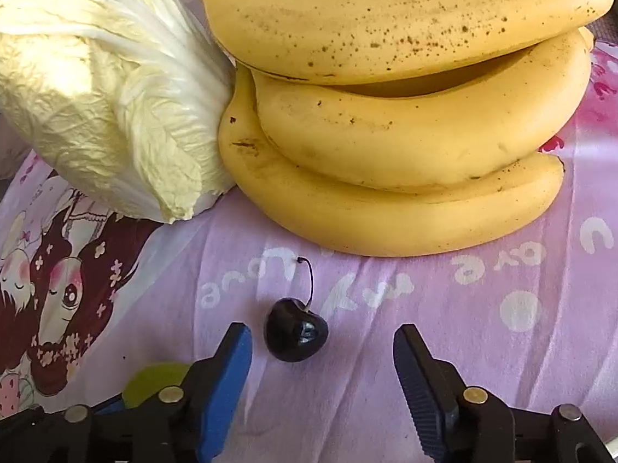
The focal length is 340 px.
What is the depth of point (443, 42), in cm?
9.4
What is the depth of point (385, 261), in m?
0.158
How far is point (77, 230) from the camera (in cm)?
24.4
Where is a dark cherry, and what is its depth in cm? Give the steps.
Location: (296, 333)
Endpoints: (278, 301), (328, 327)
Span in the image = √((328 − 278)² + (327 − 301)²) = 56 px
Physical span ≈ 2.4 cm
Distance from the camera = focal length × physical span / span in the image = 340 × 2.4 / 56 = 14.6 cm
